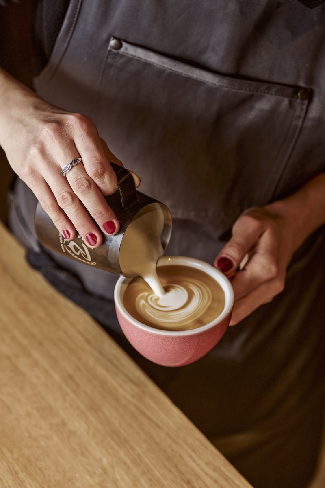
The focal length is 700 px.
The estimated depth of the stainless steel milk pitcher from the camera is 56.6cm.
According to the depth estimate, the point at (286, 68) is 71.4cm from the camera.
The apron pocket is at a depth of 73.0cm.
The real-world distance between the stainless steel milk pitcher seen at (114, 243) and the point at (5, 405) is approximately 19.3cm.
